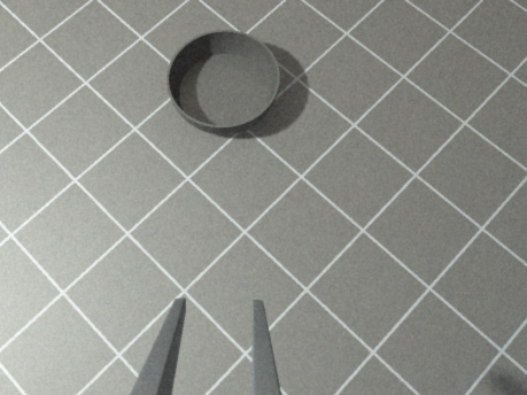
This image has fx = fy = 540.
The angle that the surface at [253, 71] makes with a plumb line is 89 degrees.
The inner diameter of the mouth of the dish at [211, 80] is 6.8 cm.
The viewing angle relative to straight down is 21 degrees.
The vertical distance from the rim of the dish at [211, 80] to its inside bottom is 1.8 cm.
